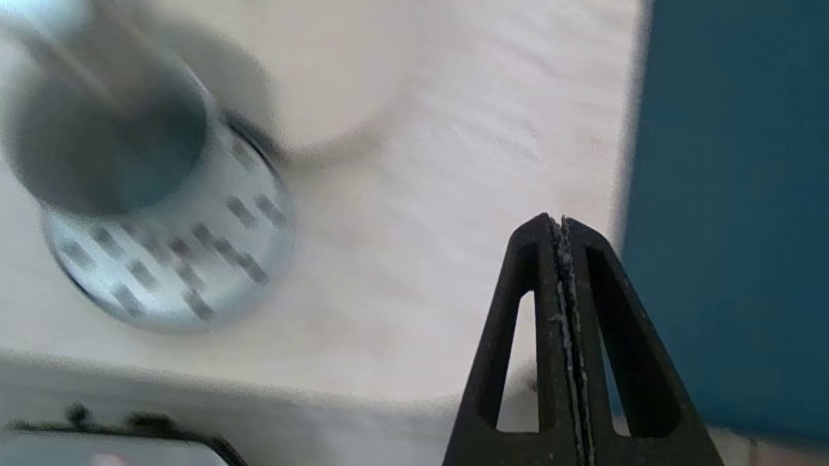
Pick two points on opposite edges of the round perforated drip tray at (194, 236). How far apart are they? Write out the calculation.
Physical span ≈ 11.7 cm
Edge pixels: (85, 292), (285, 191)
Span in pixels = √((285 − 85)² + (292 − 191)²) = 224 px
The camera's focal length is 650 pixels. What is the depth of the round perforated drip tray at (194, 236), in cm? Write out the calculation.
Depth = focal length × physical span / span in pixels = 650 × 11.7 / 224 = 34.0 cm
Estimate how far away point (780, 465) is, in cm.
118.2
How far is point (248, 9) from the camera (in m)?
0.423
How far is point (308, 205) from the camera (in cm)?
42.3
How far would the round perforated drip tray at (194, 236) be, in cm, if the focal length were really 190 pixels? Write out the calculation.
Depth = focal length × physical span / span in pixels = 190 × 11.7 / 224 = 9.9 cm
